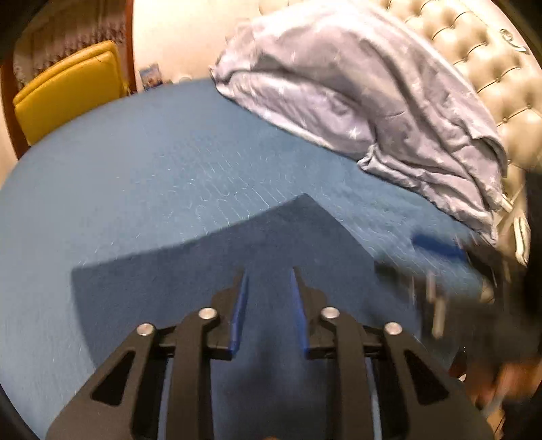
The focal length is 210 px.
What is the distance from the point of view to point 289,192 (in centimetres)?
37.4

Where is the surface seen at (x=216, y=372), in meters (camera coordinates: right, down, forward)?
(-0.047, 0.140, 0.151)

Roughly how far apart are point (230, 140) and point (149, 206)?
11.02 inches

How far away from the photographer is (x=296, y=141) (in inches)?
20.79

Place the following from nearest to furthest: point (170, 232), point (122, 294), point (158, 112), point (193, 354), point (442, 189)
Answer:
point (193, 354) < point (122, 294) < point (170, 232) < point (442, 189) < point (158, 112)

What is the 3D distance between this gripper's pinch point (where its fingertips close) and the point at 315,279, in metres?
0.134

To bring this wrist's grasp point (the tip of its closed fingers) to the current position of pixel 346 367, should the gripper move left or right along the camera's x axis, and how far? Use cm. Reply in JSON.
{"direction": "right", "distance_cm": 2.6}

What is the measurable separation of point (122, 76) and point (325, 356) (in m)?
1.800

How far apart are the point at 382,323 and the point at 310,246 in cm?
14.5

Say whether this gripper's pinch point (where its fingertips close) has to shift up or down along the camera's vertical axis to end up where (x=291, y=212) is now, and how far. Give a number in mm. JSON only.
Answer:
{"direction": "up", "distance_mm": 48}

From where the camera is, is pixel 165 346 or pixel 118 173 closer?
pixel 165 346

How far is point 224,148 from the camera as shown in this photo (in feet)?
1.539

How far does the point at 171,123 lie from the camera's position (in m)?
0.576

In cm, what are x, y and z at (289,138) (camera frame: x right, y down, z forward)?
(6.0, -22.8, 53.8)

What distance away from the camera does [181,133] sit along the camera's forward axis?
0.522 m

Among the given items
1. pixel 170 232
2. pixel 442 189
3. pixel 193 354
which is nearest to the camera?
pixel 193 354

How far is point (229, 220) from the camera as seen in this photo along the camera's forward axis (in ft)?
1.033

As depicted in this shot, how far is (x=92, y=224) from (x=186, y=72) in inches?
84.47

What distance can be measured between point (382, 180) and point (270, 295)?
0.400 m

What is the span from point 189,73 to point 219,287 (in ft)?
7.580

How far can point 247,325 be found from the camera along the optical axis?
0.618ft

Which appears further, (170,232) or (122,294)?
(170,232)

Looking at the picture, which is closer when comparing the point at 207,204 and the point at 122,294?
the point at 122,294

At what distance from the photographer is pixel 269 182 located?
389mm

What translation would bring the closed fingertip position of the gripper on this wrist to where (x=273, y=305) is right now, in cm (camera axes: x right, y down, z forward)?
(0.7, 5.5, 7.8)

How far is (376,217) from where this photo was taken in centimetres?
35.6

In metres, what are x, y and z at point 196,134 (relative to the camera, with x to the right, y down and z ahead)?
(-0.197, -0.239, 0.516)
